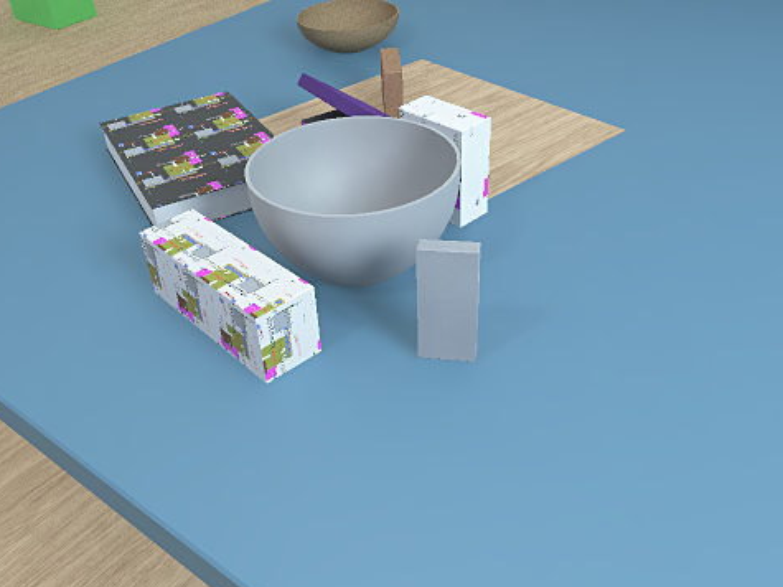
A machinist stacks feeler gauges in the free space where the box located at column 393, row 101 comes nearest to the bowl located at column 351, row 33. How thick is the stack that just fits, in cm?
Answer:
10 cm.
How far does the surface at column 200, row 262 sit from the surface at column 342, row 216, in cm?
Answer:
10 cm.
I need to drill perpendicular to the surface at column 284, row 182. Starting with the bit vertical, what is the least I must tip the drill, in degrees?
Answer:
72 deg.
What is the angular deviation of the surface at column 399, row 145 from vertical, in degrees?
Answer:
8 deg.
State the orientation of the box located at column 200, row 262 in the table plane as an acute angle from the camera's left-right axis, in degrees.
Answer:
46 deg.
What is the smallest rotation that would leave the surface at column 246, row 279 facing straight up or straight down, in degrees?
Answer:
0 deg.
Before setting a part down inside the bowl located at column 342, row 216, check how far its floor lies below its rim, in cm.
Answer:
7 cm.
